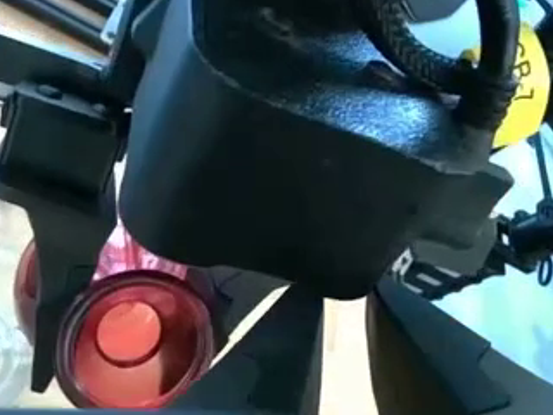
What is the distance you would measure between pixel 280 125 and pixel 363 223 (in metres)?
0.023

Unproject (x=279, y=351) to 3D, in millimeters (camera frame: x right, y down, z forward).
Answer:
(0, 19, 72)

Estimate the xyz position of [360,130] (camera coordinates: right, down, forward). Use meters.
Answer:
(0.013, -0.012, 0.083)

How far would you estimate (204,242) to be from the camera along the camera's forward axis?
9.5cm

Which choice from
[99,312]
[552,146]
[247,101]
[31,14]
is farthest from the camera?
[552,146]

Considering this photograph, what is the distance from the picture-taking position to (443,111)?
9.4cm

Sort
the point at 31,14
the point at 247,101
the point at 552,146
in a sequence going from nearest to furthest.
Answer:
the point at 247,101 → the point at 31,14 → the point at 552,146

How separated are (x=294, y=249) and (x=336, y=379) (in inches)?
14.42

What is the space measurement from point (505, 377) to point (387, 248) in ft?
0.111

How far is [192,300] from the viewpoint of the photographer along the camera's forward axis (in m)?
0.174

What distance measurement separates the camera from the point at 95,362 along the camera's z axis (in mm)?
169

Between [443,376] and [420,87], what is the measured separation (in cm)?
5.0

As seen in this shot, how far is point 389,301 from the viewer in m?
0.091

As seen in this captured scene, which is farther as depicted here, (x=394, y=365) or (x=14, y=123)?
(x=14, y=123)

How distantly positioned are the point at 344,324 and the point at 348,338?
0.054 ft

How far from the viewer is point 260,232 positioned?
94mm

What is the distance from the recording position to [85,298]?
0.535 ft

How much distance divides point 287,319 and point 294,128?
28 millimetres

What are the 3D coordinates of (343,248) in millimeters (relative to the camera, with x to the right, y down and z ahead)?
(11, 7, 95)

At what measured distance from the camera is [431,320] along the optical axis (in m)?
0.083

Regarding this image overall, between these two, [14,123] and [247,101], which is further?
[14,123]

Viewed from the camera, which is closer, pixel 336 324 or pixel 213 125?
pixel 213 125

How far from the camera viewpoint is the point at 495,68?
90 millimetres
